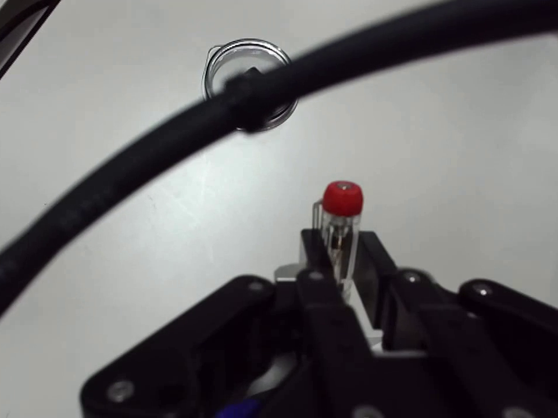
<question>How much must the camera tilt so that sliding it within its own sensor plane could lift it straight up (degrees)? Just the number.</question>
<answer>74</answer>
